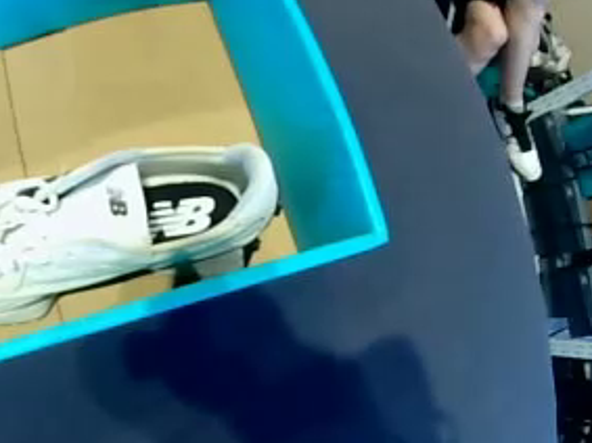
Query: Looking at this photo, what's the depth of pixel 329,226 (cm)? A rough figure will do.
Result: 32 centimeters
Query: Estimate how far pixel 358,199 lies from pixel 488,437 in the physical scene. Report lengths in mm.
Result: 353 millimeters
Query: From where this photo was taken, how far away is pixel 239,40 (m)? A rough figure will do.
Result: 0.38 meters
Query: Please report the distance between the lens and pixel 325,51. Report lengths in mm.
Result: 461 millimeters
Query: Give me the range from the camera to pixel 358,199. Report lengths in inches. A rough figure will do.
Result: 11 inches
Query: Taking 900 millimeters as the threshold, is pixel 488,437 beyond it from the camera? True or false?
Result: false
